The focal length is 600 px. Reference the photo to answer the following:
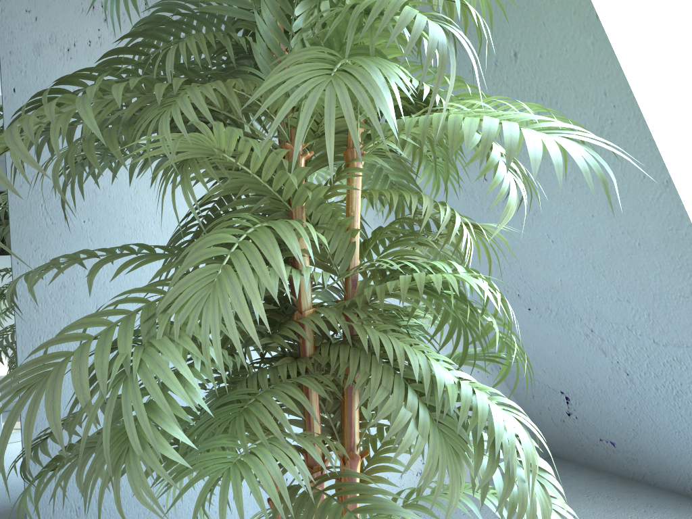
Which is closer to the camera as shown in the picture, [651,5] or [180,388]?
[180,388]

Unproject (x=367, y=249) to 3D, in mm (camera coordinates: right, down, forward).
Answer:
(38, -18, 1082)

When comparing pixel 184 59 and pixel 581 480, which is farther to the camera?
pixel 581 480

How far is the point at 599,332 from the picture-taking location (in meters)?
2.06

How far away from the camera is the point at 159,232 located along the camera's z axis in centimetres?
191

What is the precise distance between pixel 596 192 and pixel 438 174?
0.65 metres

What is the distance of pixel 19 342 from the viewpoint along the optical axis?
1693mm

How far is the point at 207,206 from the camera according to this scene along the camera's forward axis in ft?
6.57

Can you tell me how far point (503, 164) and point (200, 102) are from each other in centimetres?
39

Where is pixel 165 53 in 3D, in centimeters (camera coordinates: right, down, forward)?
(-34, -38, 112)

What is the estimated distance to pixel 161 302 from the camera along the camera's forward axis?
72 centimetres

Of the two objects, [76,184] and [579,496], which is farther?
[579,496]

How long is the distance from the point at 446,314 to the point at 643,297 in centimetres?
105

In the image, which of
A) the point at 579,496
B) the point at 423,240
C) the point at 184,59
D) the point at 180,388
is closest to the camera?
the point at 180,388

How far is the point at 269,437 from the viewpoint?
0.80m

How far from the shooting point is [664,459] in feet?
7.55

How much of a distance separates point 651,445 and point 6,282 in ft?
7.56

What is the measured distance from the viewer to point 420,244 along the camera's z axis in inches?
44.2

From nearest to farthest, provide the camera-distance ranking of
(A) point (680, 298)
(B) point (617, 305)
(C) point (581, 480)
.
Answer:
(A) point (680, 298) → (B) point (617, 305) → (C) point (581, 480)

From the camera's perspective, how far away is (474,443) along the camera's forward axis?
799 millimetres

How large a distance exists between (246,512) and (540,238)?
1350 millimetres

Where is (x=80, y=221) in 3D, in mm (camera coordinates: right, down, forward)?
(-792, -114, 1788)

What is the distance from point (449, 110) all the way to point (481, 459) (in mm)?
584
